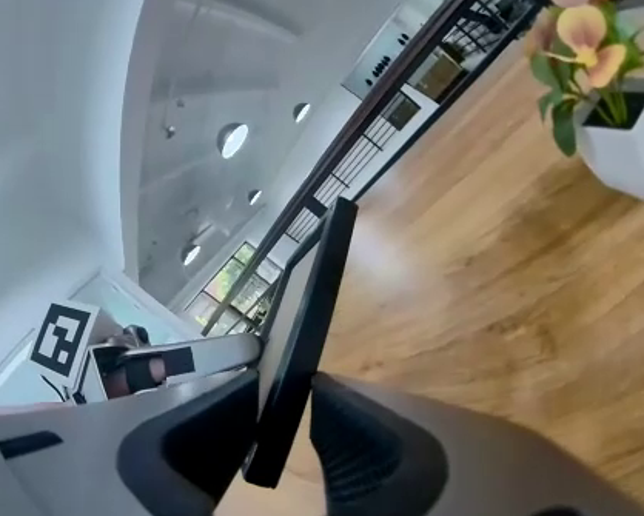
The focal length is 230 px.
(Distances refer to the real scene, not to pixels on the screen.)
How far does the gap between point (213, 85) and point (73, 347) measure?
4.29 meters

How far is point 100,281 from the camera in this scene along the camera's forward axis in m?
1.85

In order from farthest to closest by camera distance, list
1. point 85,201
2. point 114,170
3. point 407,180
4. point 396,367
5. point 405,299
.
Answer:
point 85,201 → point 114,170 → point 407,180 → point 405,299 → point 396,367

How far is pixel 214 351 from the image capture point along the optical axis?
150 mm

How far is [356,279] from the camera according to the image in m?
0.46

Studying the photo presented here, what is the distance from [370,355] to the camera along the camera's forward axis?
27.6 cm

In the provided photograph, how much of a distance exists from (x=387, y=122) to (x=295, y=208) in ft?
16.95

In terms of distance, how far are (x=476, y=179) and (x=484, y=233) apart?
0.394ft

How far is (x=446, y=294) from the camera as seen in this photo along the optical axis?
24.1cm

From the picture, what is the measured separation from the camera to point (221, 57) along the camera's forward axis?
2666mm

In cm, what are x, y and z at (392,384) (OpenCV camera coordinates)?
(7.3, 12.5, 21.6)

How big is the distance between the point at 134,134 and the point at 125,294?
1.71m

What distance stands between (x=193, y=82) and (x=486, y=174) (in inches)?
153.23

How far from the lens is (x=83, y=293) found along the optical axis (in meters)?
1.63

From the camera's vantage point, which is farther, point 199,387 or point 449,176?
point 449,176

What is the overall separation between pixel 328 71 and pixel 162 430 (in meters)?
6.51

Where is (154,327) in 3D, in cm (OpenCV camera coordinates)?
(-177.2, 75.8, 204.1)

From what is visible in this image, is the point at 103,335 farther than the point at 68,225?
No

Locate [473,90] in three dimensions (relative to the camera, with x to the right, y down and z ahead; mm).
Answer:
(448, -470, 533)

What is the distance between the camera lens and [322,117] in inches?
211.34

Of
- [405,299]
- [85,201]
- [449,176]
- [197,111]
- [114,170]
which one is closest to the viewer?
[405,299]

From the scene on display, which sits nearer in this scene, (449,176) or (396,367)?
(396,367)

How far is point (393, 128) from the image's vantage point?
5.06m
